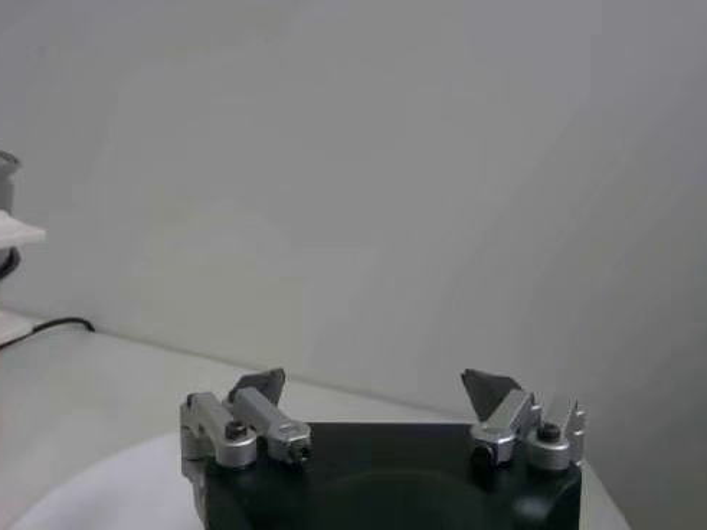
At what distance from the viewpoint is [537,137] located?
480 millimetres

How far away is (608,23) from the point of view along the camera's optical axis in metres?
0.453

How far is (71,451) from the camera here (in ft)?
1.231

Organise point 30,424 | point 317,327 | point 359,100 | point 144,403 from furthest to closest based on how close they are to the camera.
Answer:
1. point 317,327
2. point 359,100
3. point 144,403
4. point 30,424

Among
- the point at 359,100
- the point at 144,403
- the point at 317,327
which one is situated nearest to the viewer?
the point at 144,403

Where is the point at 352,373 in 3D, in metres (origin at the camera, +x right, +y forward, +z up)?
(-0.002, 0.556, -0.128)

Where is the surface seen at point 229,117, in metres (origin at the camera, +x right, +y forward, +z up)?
(-0.139, 0.530, 0.166)

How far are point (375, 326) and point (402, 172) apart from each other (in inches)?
6.90

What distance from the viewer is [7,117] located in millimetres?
564

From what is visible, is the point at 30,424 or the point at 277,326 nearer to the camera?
the point at 30,424

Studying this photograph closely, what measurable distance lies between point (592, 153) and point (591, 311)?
166 mm

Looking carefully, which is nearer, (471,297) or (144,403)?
(144,403)

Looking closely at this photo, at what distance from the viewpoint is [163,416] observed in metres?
0.445

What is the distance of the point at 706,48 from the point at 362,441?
0.514m

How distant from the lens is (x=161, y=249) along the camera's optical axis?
22.14 inches

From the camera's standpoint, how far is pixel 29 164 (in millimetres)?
570

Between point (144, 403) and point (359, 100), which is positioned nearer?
point (144, 403)

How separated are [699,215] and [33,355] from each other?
713 millimetres

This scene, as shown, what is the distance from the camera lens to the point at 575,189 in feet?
1.587

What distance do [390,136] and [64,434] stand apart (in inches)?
16.26

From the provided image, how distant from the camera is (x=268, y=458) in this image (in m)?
0.145

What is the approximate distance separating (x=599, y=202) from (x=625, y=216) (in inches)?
1.19

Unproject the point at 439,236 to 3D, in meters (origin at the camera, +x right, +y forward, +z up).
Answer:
(0.094, 0.513, 0.030)
